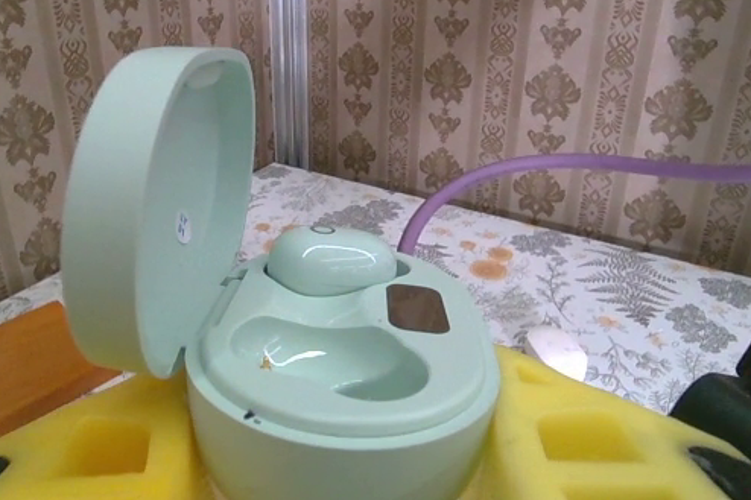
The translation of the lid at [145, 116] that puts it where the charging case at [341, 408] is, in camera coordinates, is 2 cm right, 3 cm down and 0 cm back.
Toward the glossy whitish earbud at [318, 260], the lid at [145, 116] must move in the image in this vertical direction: down.
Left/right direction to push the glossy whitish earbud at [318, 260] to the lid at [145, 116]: left.
